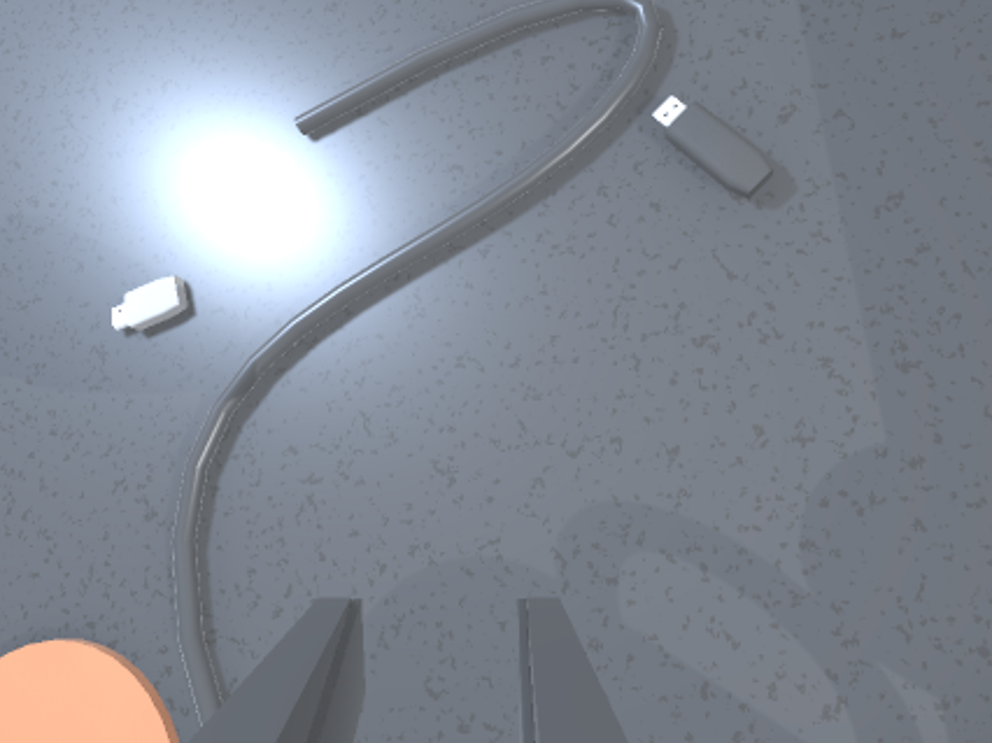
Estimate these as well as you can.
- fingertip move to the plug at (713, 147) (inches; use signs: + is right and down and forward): [2.7, -3.0, 4.6]
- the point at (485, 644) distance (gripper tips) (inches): 3.9
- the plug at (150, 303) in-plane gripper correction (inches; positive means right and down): [-4.2, -1.0]
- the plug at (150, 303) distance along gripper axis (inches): 5.8
